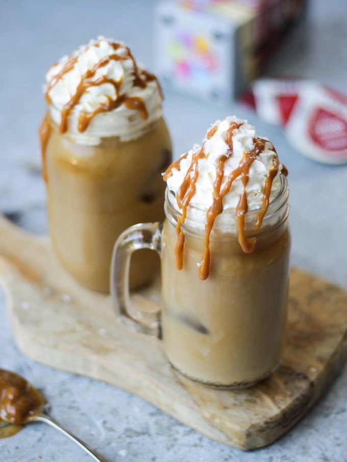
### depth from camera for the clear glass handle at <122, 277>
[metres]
0.655

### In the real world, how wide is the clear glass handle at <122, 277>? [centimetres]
3.4

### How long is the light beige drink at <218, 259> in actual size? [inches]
6.3

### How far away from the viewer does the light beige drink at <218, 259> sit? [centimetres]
57.9

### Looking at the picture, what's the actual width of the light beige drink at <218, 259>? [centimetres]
10.3

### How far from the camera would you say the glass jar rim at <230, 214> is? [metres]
0.562

